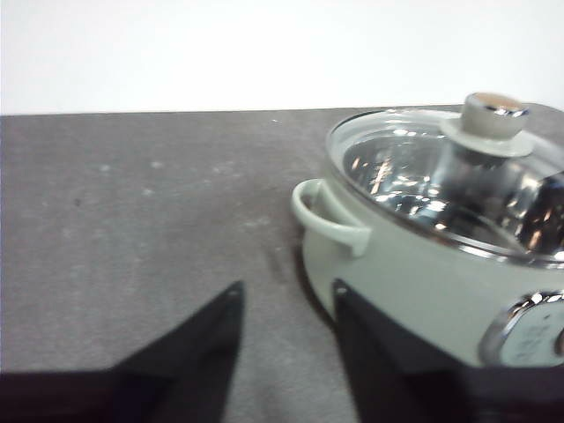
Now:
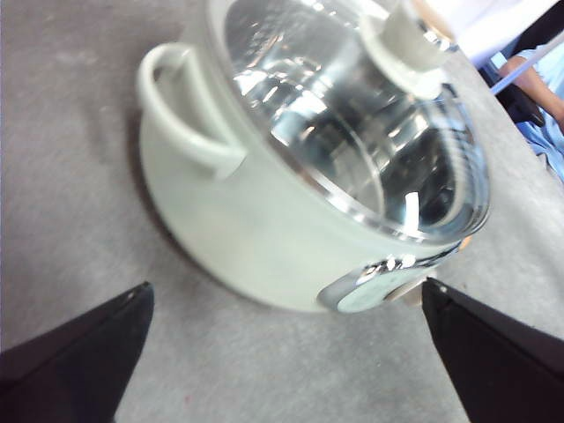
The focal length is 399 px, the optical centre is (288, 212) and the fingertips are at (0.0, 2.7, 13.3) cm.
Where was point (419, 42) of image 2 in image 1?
[492, 118]
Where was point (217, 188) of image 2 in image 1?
[357, 264]
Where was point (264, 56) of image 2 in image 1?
[382, 182]
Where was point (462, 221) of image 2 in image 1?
out of view
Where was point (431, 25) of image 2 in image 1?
[496, 104]
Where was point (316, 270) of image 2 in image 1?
[463, 321]
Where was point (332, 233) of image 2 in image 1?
[462, 277]
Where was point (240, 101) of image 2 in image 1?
[360, 193]
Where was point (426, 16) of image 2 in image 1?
[489, 100]
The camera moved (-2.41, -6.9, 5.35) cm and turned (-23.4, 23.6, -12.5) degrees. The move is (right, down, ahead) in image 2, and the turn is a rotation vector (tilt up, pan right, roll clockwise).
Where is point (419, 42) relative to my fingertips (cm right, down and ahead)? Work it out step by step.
Same point in image 1: (492, 118)
Lens distortion: small
With the camera's turn undone = (492, 118) rotated by (23.4, -23.6, 12.5) degrees = (362, -23)
Parallax in y = -23 - 42 = -65 px
Pixels from centre = -23 - 212 = -235 px
Depth = (focal length * move down - pixels from centre * move ahead) / parallax = (399 * (-6.9) - (-235) * 5.35) / (-65) = (-2753.1 - (-1257.25)) / (-65) = -1495.85 / (-65) = 23.0 cm
Right of the camera = (x - centre x) * depth / focal length = (419 - 288) * 23.0 / 399 = 7.6 cm
Down from the camera = (y - centre y) * depth / focal length = (42 - 212) * 23.0 / 399 = -9.8 cm
From the fingertips = (right, down, depth) - fingertips = (7.6, -9.8, 23.0) - (0.0, 2.7, 13.3) = (7.6, -12.5, 9.7) cm
Would closing now pinch that exact spot? no
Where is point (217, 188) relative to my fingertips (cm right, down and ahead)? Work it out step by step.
Same point in image 1: (357, 264)
Lens distortion: small
With the camera's turn undone = (357, 264) rotated by (23.4, -23.6, 12.5) degrees = (194, 92)
Parallax in y = 92 - 188 = -96 px
Pixels from centre = 92 - 212 = -120 px
Depth = (focal length * move down - pixels from centre * move ahead) / parallax = (399 * (-6.9) - (-120) * 5.35) / (-96) = (-2753.1 - (-642)) / (-96) = -2111.1 / (-96) = 22.0 cm
Right of the camera = (x - centre x) * depth / focal length = (217 - 288) * 22.0 / 399 = -3.9 cm
Down from the camera = (y - centre y) * depth / focal length = (188 - 212) * 22.0 / 399 = -1.3 cm
From the fingertips = (right, down, depth) - fingertips = (-3.9, -1.3, 22.0) - (0.0, 2.7, 13.3) = (-3.9, -4.0, 8.7) cm
Would closing now pinch that exact spot? no
